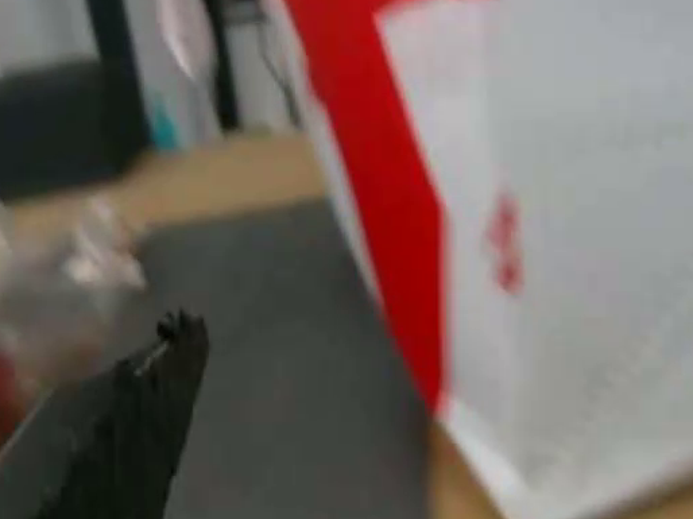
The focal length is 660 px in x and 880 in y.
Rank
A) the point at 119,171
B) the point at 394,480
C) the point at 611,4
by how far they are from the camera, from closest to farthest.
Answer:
the point at 611,4 → the point at 394,480 → the point at 119,171

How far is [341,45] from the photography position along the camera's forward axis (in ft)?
0.715

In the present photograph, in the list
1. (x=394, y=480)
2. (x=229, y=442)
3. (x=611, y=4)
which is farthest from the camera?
(x=229, y=442)

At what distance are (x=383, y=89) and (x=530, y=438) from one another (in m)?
0.095

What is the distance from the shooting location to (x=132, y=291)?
0.472m

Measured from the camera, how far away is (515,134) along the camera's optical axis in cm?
18.8

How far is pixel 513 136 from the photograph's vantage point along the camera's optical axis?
188mm

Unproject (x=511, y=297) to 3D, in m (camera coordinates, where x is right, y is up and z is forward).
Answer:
(0.050, -0.009, 0.196)

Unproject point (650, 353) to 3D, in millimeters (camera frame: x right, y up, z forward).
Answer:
(95, -22, 197)

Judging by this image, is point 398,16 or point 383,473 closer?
point 398,16

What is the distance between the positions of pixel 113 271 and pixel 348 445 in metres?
0.252

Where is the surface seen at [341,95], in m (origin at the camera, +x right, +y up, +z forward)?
(-0.001, 0.041, 0.226)

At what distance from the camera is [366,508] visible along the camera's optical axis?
24.4 cm

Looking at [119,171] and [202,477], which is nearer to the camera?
[202,477]

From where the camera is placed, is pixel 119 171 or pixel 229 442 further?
pixel 119 171

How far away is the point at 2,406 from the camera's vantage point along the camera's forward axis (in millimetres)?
335

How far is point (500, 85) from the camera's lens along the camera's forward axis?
0.612ft

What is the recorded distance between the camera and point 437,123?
19.7cm

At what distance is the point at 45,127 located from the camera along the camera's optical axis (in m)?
0.707

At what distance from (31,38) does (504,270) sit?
905 mm

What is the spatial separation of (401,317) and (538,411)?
0.194 feet

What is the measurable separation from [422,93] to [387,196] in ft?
0.112

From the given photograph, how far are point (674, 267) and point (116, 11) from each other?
0.904 meters
